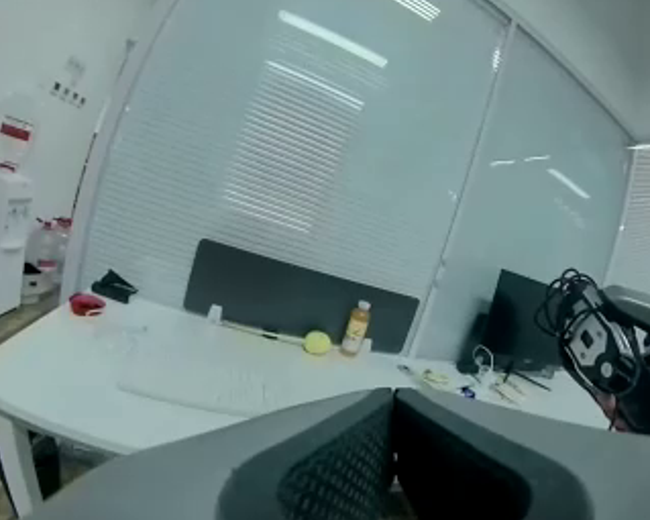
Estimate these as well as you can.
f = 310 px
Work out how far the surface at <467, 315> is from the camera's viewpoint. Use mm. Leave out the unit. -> 1135
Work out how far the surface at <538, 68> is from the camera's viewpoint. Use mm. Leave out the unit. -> 1034
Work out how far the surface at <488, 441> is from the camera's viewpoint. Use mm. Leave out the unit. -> 64
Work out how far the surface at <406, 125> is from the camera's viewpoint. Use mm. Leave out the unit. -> 973
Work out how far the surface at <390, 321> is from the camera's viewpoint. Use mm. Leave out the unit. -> 1047
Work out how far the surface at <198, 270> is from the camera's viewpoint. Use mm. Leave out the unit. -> 925
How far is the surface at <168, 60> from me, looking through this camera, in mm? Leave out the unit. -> 820
